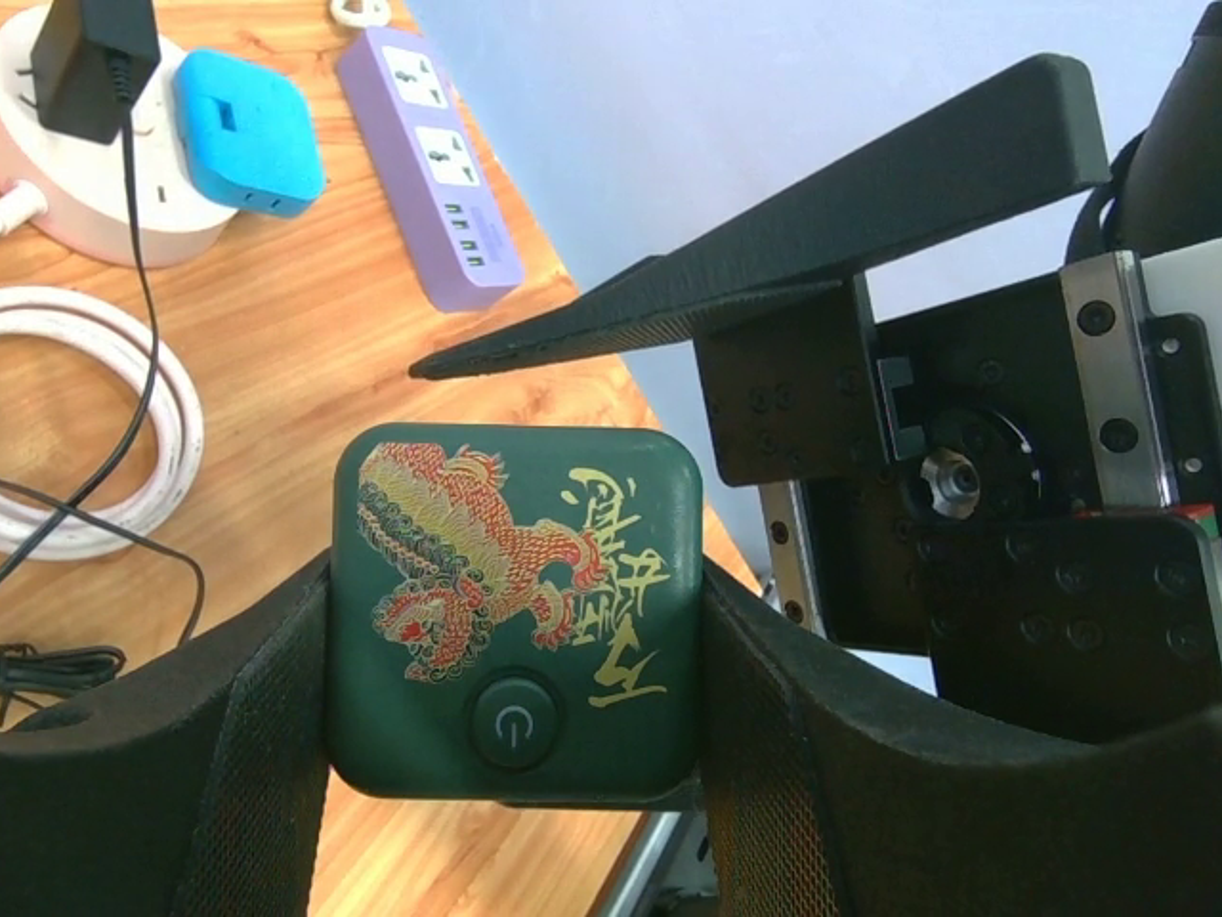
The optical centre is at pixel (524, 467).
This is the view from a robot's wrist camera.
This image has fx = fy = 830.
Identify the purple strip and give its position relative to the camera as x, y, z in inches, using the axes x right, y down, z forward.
(-1.7, -6.2, 17.5)
